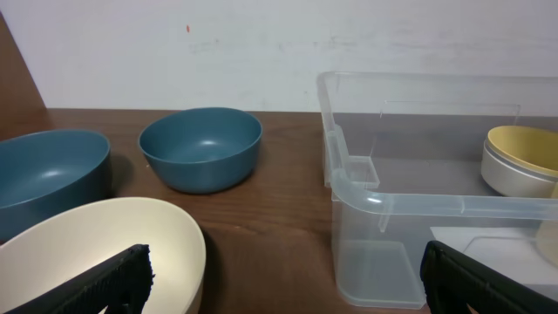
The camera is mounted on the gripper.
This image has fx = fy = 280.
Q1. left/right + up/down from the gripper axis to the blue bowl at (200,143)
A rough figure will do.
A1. 13 centimetres to the left, then 11 centimetres down.

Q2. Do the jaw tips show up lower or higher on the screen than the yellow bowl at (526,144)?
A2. Lower.

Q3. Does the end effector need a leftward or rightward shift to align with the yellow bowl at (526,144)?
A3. Right.

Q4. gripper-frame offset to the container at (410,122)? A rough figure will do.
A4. 19 centimetres to the right, then 6 centimetres down, then 32 centimetres forward.

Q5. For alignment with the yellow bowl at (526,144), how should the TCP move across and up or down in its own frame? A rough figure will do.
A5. 31 centimetres to the right, then 7 centimetres down.

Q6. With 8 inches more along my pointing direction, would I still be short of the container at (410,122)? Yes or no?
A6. Yes.

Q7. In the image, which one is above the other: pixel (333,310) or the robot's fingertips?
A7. The robot's fingertips.

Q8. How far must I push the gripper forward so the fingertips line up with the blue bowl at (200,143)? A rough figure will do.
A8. 36 centimetres.

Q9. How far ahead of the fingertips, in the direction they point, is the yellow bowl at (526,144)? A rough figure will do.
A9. 26 centimetres.

